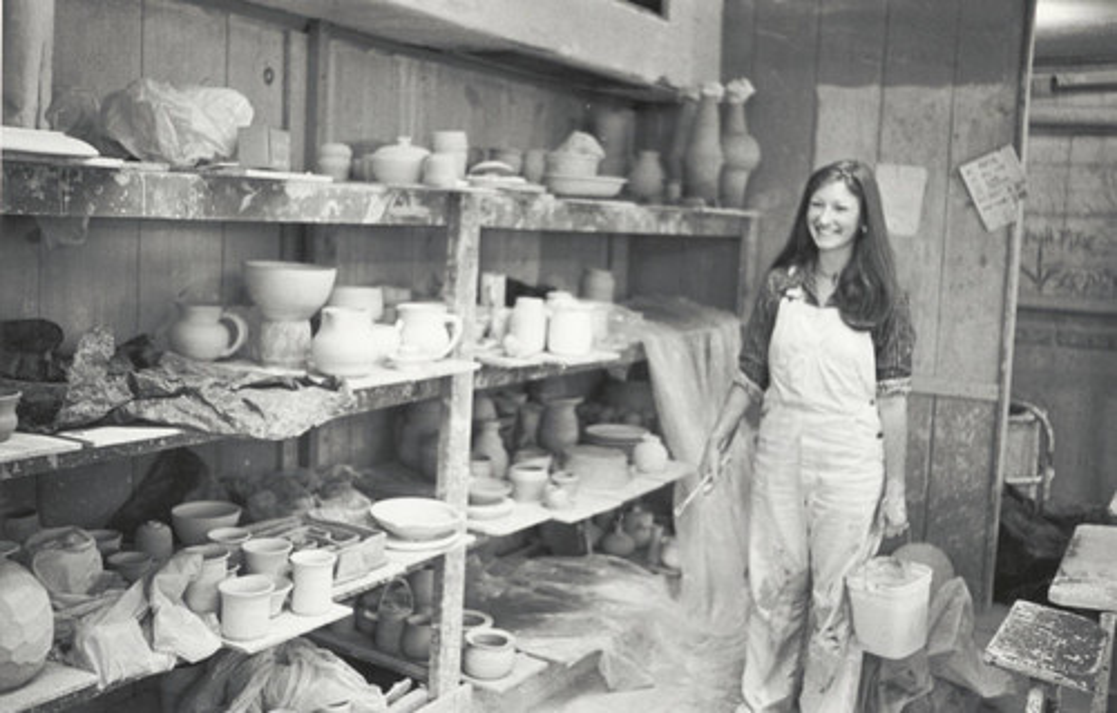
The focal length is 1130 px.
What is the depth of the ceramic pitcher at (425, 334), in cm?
275.6
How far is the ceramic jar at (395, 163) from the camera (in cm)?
277.9
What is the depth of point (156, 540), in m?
2.467
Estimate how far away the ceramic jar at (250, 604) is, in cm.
226.8
